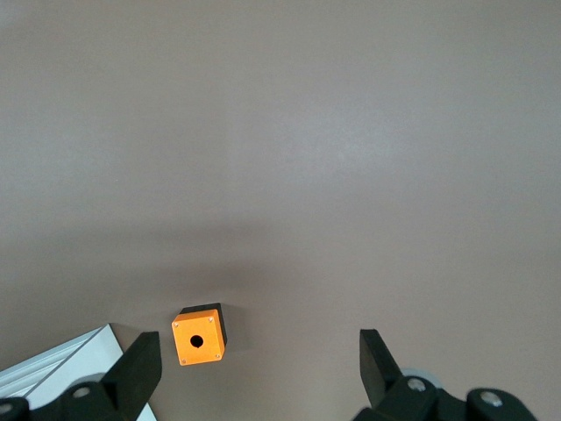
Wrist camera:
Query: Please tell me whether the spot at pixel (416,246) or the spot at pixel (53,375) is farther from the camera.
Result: spot at pixel (416,246)
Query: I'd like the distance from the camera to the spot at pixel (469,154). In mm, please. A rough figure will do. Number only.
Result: 589
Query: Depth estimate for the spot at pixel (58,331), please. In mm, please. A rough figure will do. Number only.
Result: 632
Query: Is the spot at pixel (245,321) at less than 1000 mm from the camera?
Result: Yes.
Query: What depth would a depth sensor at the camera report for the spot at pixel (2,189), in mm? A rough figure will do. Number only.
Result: 602
